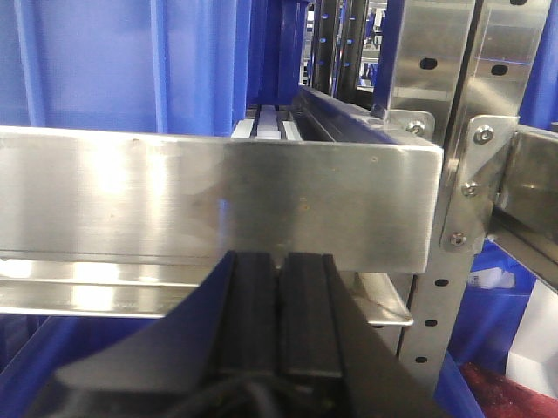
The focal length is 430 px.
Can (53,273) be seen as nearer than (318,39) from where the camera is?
Yes

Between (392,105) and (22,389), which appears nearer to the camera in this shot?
(392,105)

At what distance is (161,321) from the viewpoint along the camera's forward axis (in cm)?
8.1

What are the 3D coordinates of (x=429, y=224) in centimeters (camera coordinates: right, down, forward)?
(8.1, 1.7, 21.7)

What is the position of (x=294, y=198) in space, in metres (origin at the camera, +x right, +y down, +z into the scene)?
(0.013, 0.004, 0.222)

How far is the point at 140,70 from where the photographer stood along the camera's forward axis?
0.779 ft

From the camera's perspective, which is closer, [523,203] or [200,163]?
[200,163]

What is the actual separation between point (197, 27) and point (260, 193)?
0.305 feet

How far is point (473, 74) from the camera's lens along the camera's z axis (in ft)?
1.073

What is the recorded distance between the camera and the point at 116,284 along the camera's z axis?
23.4 cm

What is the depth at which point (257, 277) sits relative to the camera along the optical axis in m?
0.099

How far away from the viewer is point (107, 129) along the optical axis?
240 mm

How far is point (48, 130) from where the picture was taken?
0.213 meters

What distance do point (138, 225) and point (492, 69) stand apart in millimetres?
278

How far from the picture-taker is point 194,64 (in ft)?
0.769

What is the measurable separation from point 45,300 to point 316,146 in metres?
0.170

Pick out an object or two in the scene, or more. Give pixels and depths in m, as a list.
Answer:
- steel shelf (219, 200): 0.226 m
